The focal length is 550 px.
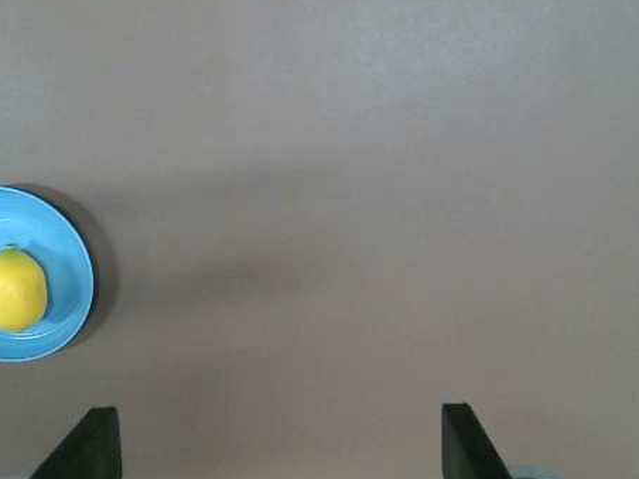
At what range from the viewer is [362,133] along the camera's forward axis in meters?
0.57

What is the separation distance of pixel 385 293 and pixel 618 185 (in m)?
0.27

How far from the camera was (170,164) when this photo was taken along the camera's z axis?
582 mm

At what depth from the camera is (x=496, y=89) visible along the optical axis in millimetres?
555

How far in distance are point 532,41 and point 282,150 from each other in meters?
0.28

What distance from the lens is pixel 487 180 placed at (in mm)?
579

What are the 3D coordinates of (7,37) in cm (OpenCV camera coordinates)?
(-32.3, -21.0, 55.2)

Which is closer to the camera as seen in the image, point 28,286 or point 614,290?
point 28,286

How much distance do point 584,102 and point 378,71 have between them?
8.51 inches

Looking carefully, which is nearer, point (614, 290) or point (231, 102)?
point (231, 102)

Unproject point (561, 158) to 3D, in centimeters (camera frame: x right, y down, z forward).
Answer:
(25.6, -8.5, 57.2)

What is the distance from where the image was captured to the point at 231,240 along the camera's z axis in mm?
603

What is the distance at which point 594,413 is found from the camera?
2.119 ft

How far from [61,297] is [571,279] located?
568 mm

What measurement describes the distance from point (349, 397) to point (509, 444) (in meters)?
0.20

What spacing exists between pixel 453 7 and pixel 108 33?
352mm

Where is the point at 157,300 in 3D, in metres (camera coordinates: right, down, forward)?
(-0.183, 0.068, 0.622)

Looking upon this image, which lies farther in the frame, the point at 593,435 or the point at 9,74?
the point at 593,435

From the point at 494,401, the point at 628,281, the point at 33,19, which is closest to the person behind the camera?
the point at 33,19

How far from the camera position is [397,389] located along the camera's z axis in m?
0.64

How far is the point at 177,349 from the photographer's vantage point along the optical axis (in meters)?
0.64

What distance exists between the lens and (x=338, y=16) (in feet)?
1.77

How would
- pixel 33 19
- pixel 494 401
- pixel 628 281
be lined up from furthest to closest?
pixel 494 401 → pixel 628 281 → pixel 33 19
